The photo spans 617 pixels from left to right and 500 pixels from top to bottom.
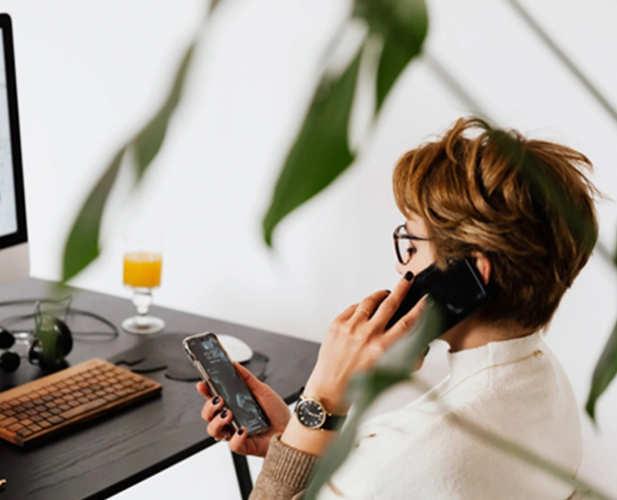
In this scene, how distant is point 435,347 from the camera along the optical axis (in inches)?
77.4

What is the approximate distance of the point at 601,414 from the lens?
6.03 ft

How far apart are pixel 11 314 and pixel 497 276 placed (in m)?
1.13

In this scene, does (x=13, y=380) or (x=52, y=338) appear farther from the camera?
(x=13, y=380)

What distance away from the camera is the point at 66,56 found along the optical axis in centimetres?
245

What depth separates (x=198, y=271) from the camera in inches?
92.5

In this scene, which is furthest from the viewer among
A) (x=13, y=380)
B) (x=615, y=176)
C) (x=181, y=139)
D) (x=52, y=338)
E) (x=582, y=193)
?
(x=181, y=139)

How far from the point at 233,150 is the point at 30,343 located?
2.76 feet

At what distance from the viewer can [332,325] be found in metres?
1.00

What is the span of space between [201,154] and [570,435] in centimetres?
145

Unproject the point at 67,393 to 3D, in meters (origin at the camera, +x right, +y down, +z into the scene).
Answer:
(-0.37, 0.22, 1.34)

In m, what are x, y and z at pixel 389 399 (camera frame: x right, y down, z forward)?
(0.20, 0.37, 2.14)

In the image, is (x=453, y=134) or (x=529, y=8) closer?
(x=453, y=134)

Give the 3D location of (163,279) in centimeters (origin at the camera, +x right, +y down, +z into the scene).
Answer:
(-41, 8, 242)

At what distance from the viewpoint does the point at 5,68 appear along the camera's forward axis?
148 cm

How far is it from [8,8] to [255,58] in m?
0.93

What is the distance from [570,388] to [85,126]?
5.83 feet

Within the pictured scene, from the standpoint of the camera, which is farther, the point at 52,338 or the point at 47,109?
the point at 47,109

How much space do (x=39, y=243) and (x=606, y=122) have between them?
1720 millimetres

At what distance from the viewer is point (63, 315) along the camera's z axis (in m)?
1.73

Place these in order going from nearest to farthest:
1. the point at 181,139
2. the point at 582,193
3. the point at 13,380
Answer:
the point at 582,193 → the point at 13,380 → the point at 181,139

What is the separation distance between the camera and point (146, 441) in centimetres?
124

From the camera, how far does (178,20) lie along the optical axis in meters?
2.23
